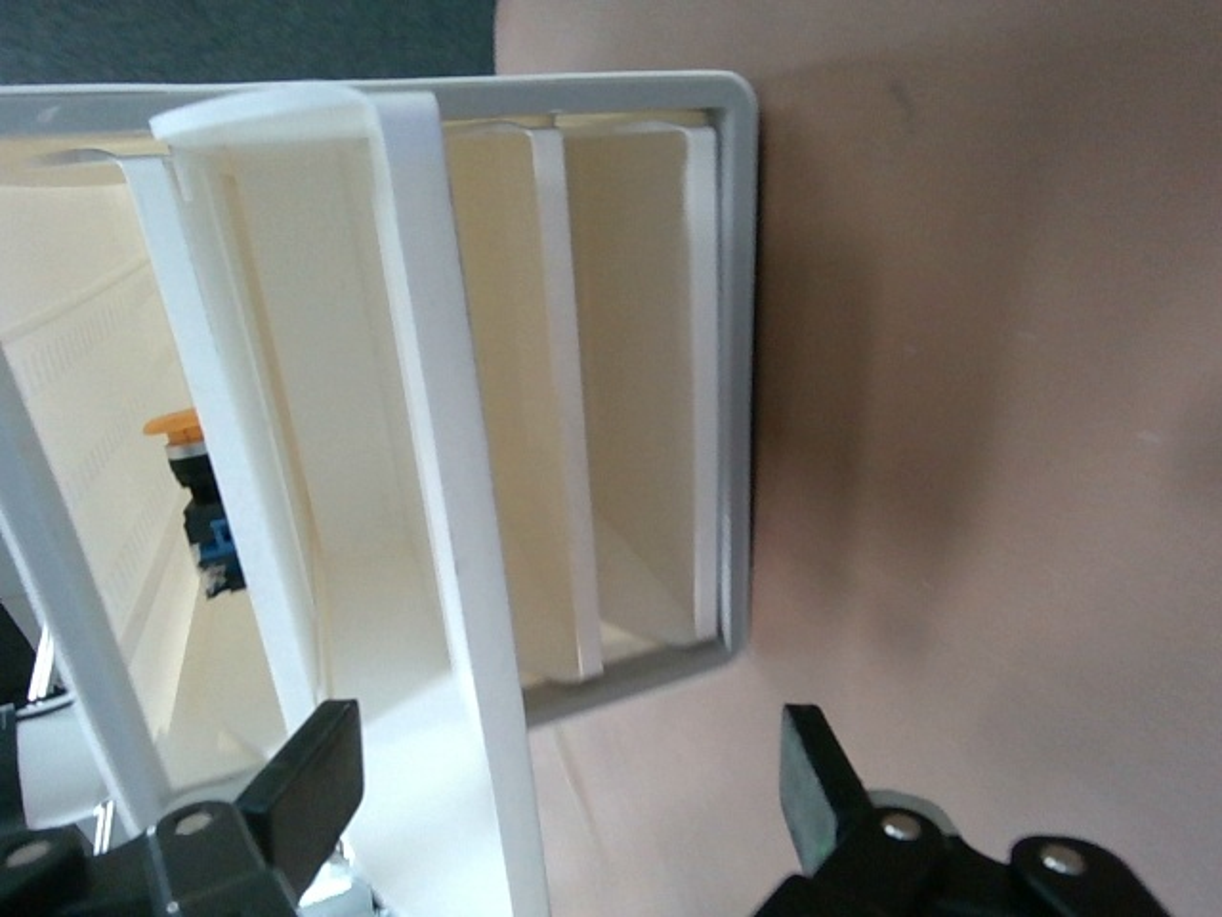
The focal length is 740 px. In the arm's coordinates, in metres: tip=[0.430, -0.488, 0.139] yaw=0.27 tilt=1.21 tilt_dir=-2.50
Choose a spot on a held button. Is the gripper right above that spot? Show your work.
Held button: pixel (197, 499)
Where the gripper would land: (1044, 592)
Offset right in the image ≈ -0.197 m
Offset up in the image ≈ -0.012 m, ignoring height (the point only appears above the landing spot because of the viewpoint)
Image right, in the arm's axes = (cos(yaw), sin(yaw)) = (cos(0.27), sin(0.27)) = (0.964, 0.267)
Image up, in the arm's axes = (-sin(yaw), cos(yaw)) = (-0.267, 0.964)
Move = offset right · image right + offset up · image up = -0.197 · (0.964, 0.267) + (-0.012) · (-0.267, 0.964) = (-0.187, -0.064) m
Target = tip + move = (0.430, -0.488) + (-0.187, -0.064) = (0.243, -0.552) m
Distance to move = √((-0.187)² + (-0.064)²) = 0.198 m
Lined up (within 0.02 m)? 0.198 ≥ 0.02, so no
